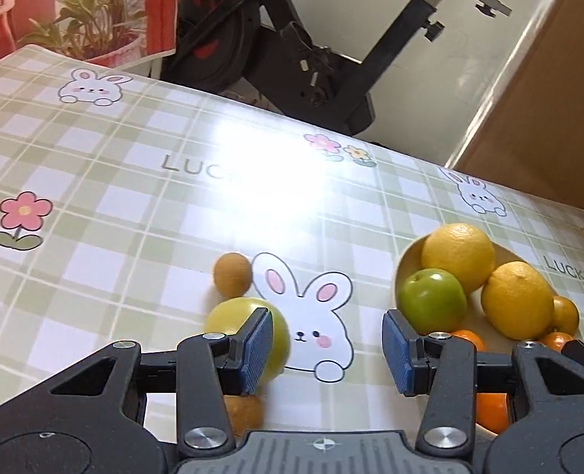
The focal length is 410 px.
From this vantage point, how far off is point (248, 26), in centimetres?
101.2 cm.
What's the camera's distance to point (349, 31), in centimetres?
120.3 cm.
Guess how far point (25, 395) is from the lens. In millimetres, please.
66 mm.
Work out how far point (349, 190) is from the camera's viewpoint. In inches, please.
14.8 in.
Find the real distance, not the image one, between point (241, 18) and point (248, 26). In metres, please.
0.032 m.
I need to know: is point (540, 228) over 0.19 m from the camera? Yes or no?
Yes.
